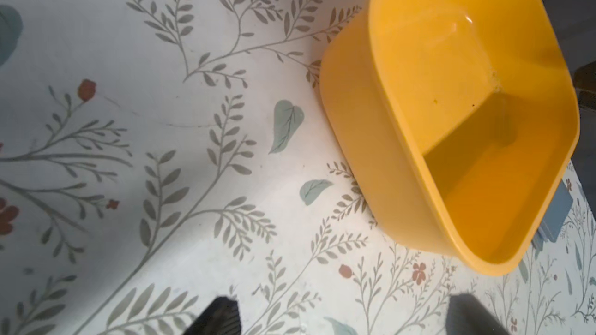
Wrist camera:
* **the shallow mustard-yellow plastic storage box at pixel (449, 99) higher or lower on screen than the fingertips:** higher
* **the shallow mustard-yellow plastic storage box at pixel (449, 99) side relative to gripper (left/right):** right
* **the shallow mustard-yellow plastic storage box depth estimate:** 0.27 m
